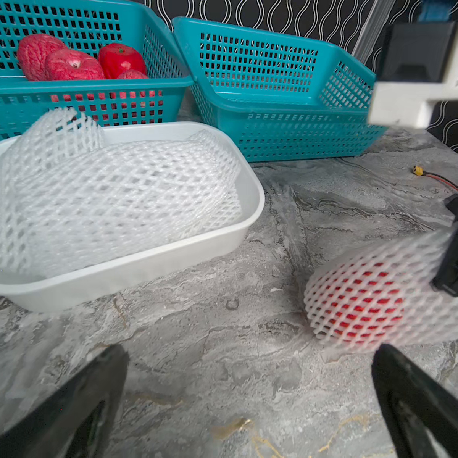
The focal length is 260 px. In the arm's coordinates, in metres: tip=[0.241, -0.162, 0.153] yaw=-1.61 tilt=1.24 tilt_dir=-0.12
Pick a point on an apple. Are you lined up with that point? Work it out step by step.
Apple: at (359, 308)
Spot straight below the gripper: (209, 421)
Error right in the picture ≈ 0.092 m
Error up in the picture ≈ 0.053 m
Picture right, in the arm's axes = (cos(yaw), sin(yaw)) = (cos(-1.61), sin(-1.61)) = (-0.039, -0.999)
Picture up, in the arm's axes = (-sin(yaw), cos(yaw)) = (0.999, -0.039)
Move = error right × picture right + error up × picture up = 0.092 × (-0.039, -0.999) + 0.053 × (0.999, -0.039) = (0.049, -0.094) m
New position = tip + move = (0.241, -0.162) + (0.049, -0.094) = (0.290, -0.256) m
Distance to move = √(0.049² + (-0.094)²) = 0.106 m
Lined up (within 0.02 m)? 0.106 ≥ 0.02, so no
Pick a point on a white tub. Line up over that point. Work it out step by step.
White tub: at (113, 279)
Spot straight below the gripper: (209, 421)
Error right in the picture ≈ -0.091 m
Error up in the picture ≈ 0.079 m
Picture right, in the arm's axes = (cos(yaw), sin(yaw)) = (cos(-1.61), sin(-1.61)) = (-0.039, -0.999)
Picture up, in the arm's axes = (-sin(yaw), cos(yaw)) = (0.999, -0.039)
Move = error right × picture right + error up × picture up = -0.091 × (-0.039, -0.999) + 0.079 × (0.999, -0.039) = (0.082, 0.088) m
New position = tip + move = (0.241, -0.162) + (0.082, 0.088) = (0.323, -0.074) m
Distance to move = √(0.082² + 0.088²) = 0.120 m
Lined up to begin with (within 0.02 m)? 0.120 ≥ 0.02, so no
